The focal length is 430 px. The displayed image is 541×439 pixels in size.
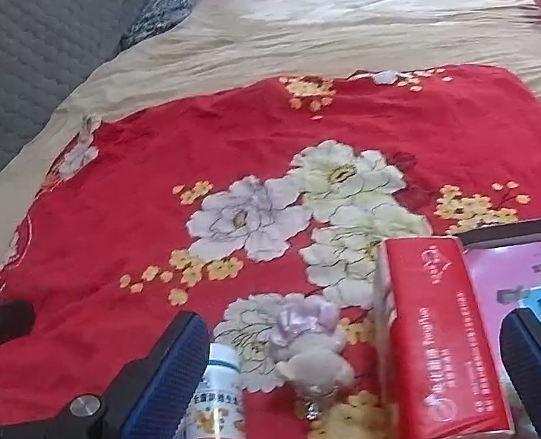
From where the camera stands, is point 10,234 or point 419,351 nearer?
point 419,351

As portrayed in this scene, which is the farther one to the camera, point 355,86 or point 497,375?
point 355,86

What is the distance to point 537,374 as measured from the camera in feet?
0.264

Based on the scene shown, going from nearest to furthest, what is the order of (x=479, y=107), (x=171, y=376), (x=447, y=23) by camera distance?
(x=171, y=376)
(x=479, y=107)
(x=447, y=23)

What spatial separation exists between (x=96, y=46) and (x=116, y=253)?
3.245ft

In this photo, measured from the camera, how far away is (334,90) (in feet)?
2.394

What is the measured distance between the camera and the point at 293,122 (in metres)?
0.679

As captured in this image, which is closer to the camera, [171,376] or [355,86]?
[171,376]

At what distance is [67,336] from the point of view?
446 millimetres

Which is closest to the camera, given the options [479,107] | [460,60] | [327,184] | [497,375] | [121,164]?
[497,375]

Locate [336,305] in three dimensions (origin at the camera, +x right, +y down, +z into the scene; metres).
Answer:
(0.057, 0.077, 0.374)

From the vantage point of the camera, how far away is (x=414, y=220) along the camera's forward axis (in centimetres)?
47.8

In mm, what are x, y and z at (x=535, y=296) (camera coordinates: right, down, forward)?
(252, 79, 356)

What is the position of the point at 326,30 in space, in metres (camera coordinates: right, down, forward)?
(0.134, -0.499, 1.059)

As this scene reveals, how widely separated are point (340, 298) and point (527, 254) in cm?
20.3

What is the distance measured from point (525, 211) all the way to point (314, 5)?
1.087 metres

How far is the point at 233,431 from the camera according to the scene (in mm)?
310

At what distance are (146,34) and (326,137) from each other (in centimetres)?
101.0

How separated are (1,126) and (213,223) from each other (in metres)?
0.668

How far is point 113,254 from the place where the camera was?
0.535 metres

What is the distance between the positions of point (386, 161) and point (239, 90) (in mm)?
318

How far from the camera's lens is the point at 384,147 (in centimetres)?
59.1

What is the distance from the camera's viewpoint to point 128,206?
0.613m
